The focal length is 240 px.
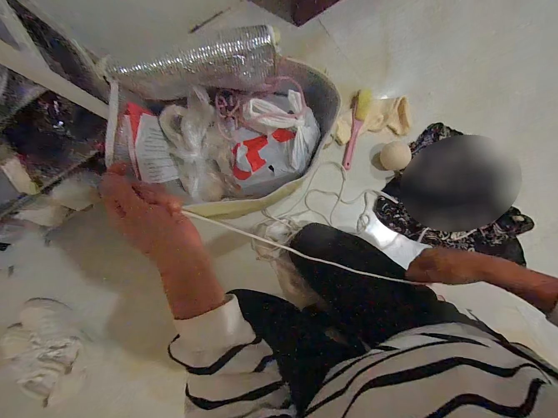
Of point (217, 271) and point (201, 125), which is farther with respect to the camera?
point (217, 271)

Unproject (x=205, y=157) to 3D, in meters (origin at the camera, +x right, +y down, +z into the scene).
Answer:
(-0.175, -0.124, 0.570)

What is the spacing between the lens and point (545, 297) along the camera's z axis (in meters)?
0.32

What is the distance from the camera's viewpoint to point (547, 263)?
0.80 metres

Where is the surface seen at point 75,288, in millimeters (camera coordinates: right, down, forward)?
(-731, 285, 858)

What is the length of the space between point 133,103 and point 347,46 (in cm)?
64.9

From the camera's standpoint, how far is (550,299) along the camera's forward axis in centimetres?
31.0

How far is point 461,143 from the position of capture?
0.65 meters

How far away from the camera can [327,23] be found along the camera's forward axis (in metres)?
0.73

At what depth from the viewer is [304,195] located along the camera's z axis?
696 mm

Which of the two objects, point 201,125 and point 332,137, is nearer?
point 201,125

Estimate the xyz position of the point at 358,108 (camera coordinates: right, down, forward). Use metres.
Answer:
(0.226, -0.290, 0.686)

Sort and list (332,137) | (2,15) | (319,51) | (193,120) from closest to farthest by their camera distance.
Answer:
(2,15) < (193,120) < (332,137) < (319,51)

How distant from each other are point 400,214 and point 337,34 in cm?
58.1

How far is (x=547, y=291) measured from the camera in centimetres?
31.4

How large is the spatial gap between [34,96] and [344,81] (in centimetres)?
78.0

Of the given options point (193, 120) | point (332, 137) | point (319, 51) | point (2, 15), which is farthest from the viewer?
point (319, 51)

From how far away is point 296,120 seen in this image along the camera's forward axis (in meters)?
0.48

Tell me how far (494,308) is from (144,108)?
0.90m

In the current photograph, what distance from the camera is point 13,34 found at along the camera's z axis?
32.3 cm

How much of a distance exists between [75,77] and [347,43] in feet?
2.37

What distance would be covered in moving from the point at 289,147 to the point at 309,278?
32.8 cm
